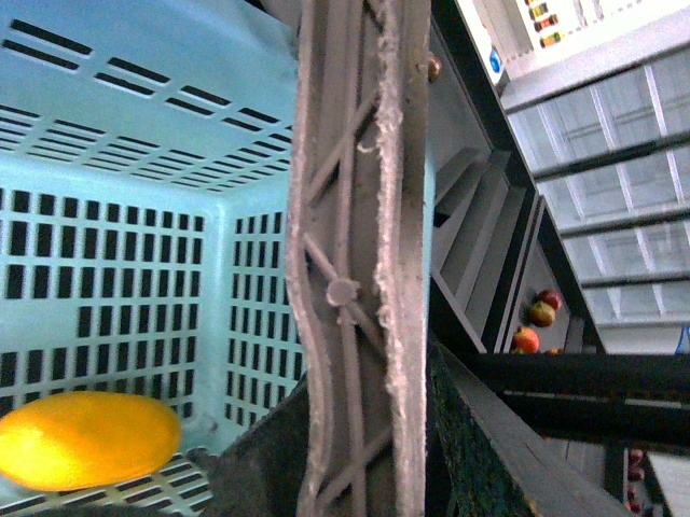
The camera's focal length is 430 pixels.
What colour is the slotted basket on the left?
The basket is pale blue.
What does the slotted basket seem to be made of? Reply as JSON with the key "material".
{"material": "plastic"}
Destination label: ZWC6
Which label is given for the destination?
ZWC6
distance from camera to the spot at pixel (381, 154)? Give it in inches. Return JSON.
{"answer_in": 3.1}
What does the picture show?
A close view past a worn gripper part shows a pale blue slotted basket holding a yellow-orange object, with dark shelving and small round items in the background.
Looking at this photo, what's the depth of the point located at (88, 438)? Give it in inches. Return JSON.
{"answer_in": 10.4}
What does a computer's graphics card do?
It processes and produces the images shown on a display.
